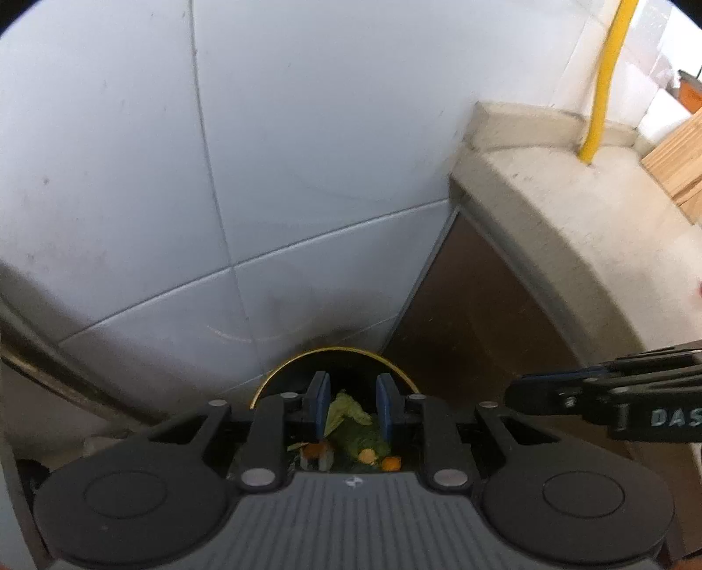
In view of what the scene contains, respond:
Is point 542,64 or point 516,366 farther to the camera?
point 516,366

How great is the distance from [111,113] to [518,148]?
31.8 cm

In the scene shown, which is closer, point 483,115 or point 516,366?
point 483,115

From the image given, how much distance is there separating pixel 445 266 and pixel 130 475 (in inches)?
14.36

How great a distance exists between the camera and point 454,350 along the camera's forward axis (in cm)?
41.7

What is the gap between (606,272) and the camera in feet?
0.613

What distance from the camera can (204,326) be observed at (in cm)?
27.5

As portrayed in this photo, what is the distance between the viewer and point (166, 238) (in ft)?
0.589

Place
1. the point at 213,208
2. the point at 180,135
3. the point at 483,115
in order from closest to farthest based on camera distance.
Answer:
1. the point at 180,135
2. the point at 213,208
3. the point at 483,115

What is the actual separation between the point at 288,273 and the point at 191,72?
190mm

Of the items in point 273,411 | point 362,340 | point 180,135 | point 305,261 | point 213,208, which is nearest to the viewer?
point 273,411

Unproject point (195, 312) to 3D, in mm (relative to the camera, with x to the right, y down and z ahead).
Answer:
(-133, 7, 253)

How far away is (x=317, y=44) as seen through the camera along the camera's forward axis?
4.94 inches

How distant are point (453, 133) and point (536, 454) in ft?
0.804

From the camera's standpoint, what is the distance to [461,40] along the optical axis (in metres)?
0.153

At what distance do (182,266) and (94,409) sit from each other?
0.172 m

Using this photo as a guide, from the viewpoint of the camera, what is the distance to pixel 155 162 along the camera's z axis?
0.444ft

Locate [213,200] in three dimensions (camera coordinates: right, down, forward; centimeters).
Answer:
(-8.5, -6.3, 17.8)

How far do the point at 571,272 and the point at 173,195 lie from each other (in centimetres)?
26.9

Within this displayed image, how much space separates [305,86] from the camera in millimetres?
145

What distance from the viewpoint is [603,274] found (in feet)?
0.607

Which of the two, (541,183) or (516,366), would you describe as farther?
(516,366)

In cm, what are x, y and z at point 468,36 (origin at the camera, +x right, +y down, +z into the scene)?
(7.6, -17.7, 15.2)
